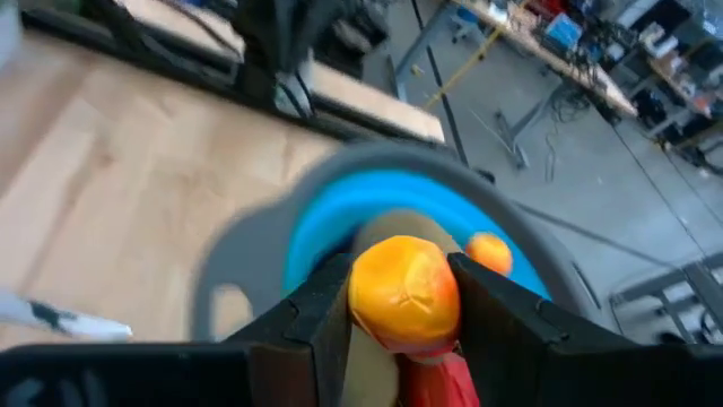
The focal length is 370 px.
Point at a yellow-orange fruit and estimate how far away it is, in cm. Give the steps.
Position in the image: (402, 283)
Opposite edges: (403, 236), (403, 352)
Span in pixels = 352 - 236 = 116 px
Real span ≈ 2.8 cm
Depth = focal length × real span / span in pixels = 370 × 2.8 / 116 = 8.9 cm
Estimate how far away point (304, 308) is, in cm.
7.1
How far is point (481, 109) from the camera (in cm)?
306.1
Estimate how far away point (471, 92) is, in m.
3.156
